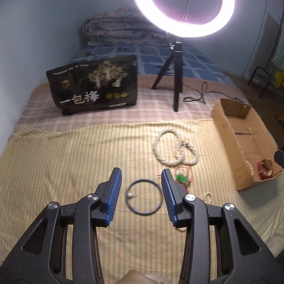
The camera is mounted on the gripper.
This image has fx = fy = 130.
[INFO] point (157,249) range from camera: 181 mm.
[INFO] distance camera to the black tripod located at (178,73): 326 mm.
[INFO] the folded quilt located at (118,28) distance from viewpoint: 718 mm.
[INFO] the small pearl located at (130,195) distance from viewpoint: 238 mm.
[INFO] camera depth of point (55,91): 281 mm.
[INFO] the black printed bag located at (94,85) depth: 307 mm.
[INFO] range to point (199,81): 508 mm.
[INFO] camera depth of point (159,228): 204 mm.
